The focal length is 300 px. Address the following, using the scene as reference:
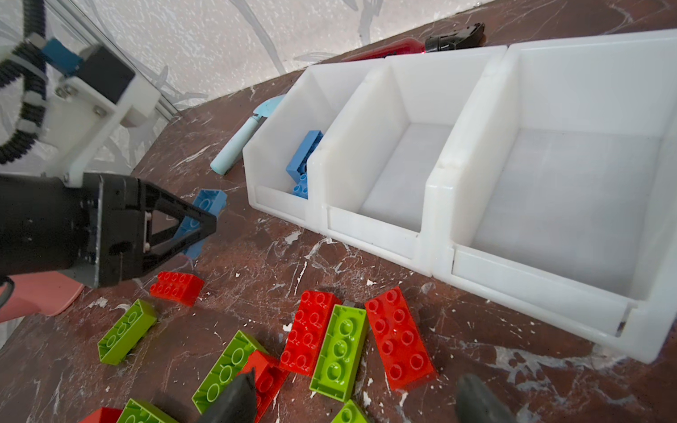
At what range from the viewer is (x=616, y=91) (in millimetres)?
213

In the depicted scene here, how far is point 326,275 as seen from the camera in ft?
0.983

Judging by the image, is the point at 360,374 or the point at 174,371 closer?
the point at 360,374

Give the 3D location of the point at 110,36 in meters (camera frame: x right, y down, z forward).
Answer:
(-0.528, -0.381, 0.729)

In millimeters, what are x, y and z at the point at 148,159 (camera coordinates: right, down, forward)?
(-433, -110, 712)

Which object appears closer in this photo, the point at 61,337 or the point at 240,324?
the point at 240,324

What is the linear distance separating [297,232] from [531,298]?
24.2 cm

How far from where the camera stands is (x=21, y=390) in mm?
435

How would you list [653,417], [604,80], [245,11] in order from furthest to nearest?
[245,11], [604,80], [653,417]

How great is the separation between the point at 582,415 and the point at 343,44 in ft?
1.996

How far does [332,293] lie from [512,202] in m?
0.175

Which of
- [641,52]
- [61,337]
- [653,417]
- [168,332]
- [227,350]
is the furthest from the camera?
[61,337]

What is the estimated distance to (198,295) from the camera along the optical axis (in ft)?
1.219

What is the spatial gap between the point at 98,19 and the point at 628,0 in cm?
94.9

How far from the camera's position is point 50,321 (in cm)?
50.4

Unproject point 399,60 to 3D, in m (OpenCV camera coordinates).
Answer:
(0.062, -0.141, 0.301)

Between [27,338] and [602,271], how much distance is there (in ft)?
2.517

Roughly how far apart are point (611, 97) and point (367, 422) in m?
0.284

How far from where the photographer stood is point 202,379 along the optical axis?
0.300 m

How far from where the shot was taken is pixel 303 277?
312mm

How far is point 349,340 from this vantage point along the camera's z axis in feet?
0.799

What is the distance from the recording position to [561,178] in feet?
0.782

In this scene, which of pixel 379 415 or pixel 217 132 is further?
pixel 217 132
